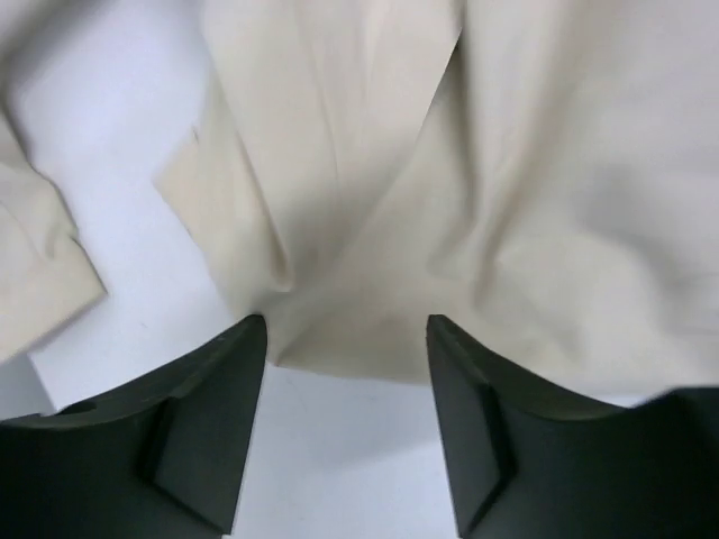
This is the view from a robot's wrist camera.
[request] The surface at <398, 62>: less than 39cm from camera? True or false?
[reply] true
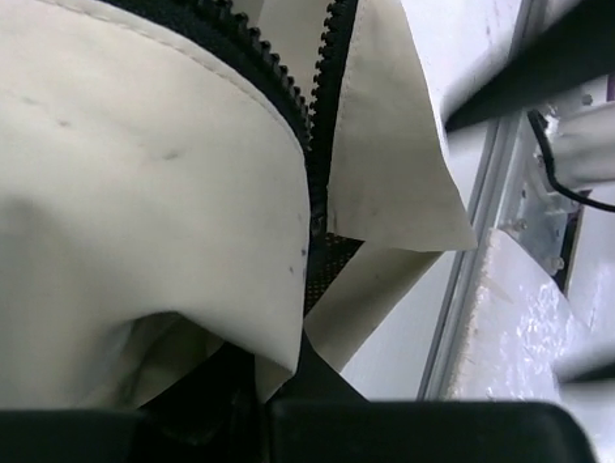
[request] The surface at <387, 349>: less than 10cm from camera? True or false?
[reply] false
